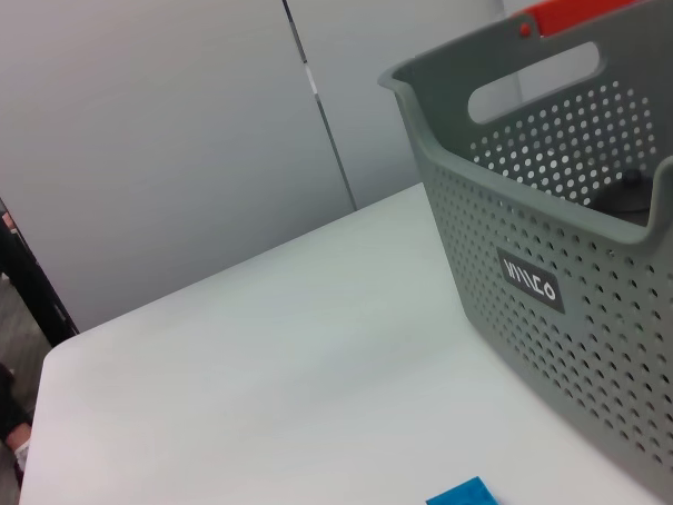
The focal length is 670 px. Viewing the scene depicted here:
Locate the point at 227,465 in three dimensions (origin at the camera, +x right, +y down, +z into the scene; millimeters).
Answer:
(-71, 140, 445)

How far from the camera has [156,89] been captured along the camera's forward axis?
2.531 ft

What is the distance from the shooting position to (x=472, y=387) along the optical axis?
429mm

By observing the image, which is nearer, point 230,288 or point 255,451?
point 255,451

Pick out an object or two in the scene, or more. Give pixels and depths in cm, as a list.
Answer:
- bin (566, 233): 27.9 cm

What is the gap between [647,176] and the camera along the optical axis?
0.495 meters

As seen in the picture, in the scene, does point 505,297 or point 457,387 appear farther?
point 457,387

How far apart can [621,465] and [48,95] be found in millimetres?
682

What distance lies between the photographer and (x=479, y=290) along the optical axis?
41.5cm

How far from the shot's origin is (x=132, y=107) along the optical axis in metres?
0.775

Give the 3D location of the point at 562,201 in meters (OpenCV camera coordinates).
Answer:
(0.091, -0.020, 0.272)

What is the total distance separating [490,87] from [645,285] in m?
0.617

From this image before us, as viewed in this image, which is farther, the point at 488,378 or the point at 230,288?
the point at 230,288

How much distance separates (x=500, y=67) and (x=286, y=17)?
0.367 metres

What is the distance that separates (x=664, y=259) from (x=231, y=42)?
630mm

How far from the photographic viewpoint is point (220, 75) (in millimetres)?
777

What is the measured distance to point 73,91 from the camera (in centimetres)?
75.9

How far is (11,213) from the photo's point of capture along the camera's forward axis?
803 millimetres
